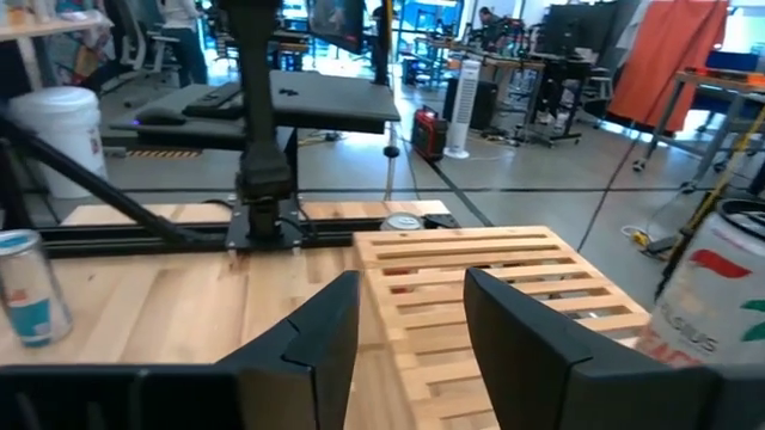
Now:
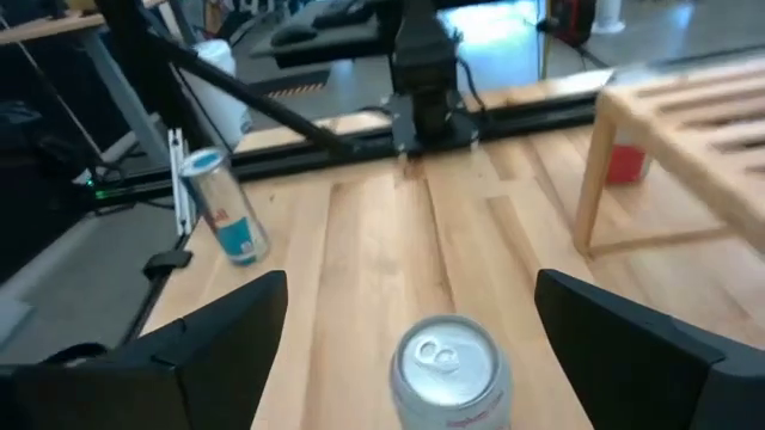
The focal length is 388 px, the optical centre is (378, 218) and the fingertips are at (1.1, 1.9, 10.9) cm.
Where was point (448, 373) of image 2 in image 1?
out of view
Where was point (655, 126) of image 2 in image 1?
[367, 268]
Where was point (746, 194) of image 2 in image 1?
[386, 324]
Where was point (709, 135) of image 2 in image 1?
[392, 280]
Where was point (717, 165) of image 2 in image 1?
[386, 302]
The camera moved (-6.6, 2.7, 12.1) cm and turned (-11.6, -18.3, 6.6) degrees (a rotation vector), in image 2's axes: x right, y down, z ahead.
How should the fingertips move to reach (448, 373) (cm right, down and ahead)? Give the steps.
In image 1: out of view, so can't triangulate
Depth by eye ≈ 19.4 cm
Right of the camera = (x − centre x) × depth / focal length = (448 − 378) × 19.4 / 388 = 3.5 cm
Down from the camera = (y − centre y) × depth / focal length = (373 − 218) × 19.4 / 388 = 7.8 cm
From the fingertips = (right, down, depth) − fingertips = (3.5, 7.8, 19.4) − (1.1, 1.9, 10.9) = (2.4, 5.9, 8.5) cm
Would the fingertips close on that exact spot? no
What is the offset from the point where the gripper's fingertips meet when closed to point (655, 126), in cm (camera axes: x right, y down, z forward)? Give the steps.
In image 1: (367, 268)
Lens distortion: small
Corrected for the turn = (367, 268) rotated by (11.6, 18.3, -6.6) degrees = (496, 183)
Shift in x = 496 − 655 = -159 px
Pixels from centre = 496 − 378 = 118 px
Depth = (focal length × move right − pixels from centre × move ahead) / shift = (388 × (-6.6) − 118 × 12.1) / (-159) = (-2560.8 − 1427.8) / (-159) = -3988.6 / (-159) = 25.1 cm
Right of the camera ≈ 18.2 cm
Down from the camera ≈ -6.0 cm
From the fingertips = (right, down, depth) − fingertips = (18.2, -6.0, 25.1) − (1.1, 1.9, 10.9) = (17.1, -7.9, 14.2) cm
Would the fingertips close on that exact spot? no
